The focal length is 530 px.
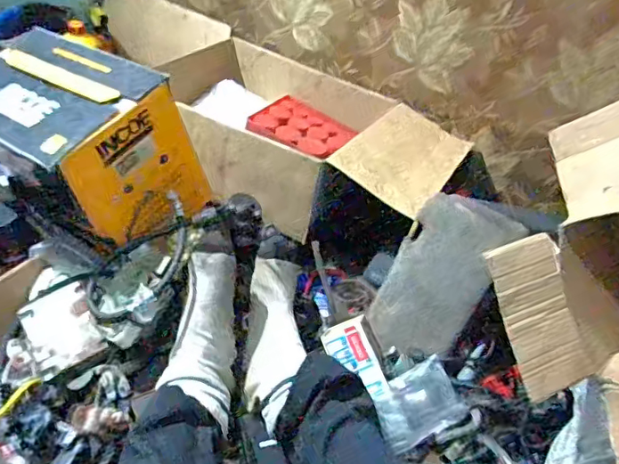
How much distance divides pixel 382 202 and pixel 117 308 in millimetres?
401

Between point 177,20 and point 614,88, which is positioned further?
point 177,20

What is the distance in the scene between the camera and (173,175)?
0.75 meters

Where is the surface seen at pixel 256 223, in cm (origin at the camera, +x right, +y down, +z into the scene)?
(-8.6, -1.5, 85.6)

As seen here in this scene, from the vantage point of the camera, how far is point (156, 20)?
1.25 m

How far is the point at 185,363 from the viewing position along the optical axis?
695mm

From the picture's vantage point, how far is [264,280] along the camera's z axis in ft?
2.47

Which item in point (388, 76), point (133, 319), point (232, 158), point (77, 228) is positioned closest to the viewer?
point (133, 319)

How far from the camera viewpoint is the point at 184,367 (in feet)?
2.27

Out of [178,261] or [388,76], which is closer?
[178,261]

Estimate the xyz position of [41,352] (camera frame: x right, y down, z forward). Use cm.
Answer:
(-35.2, 15.7, 69.1)

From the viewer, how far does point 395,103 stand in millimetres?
1063

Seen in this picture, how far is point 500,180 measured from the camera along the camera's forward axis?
3.240 feet

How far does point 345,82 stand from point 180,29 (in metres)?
0.44

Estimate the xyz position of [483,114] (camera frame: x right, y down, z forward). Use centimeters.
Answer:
(32.2, -21.9, 98.3)

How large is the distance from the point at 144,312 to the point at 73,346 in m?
0.11

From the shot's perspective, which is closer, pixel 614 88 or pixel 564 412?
pixel 564 412

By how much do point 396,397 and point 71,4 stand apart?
119.2 centimetres

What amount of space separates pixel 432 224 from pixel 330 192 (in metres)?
0.16

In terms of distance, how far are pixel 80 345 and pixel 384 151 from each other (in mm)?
546

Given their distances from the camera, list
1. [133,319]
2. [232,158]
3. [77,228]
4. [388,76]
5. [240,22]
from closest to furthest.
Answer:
[133,319]
[77,228]
[232,158]
[388,76]
[240,22]

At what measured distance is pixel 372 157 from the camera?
855 mm

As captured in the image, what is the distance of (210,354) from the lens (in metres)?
0.70
